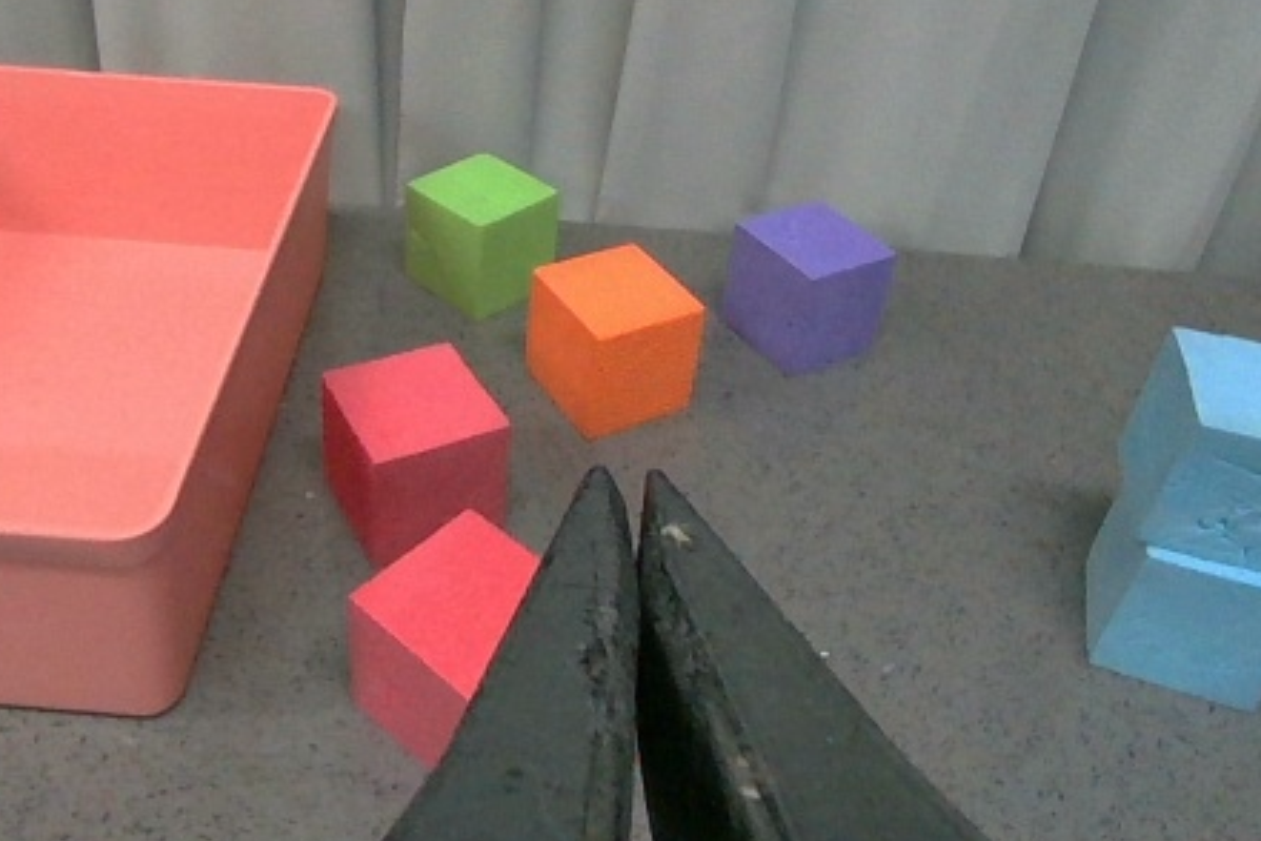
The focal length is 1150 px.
If this photo were rotated 90 degrees clockwise, would the red block at (427, 627) be below or above the plain blue block at (1196, 627)? Answer in JSON.
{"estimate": "above"}
If you sort the red block at (427, 627) and the plain blue block at (1196, 627) by x ascending, which is at index 0, the red block at (427, 627) or the plain blue block at (1196, 627)? Answer in JSON.
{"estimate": "the red block"}
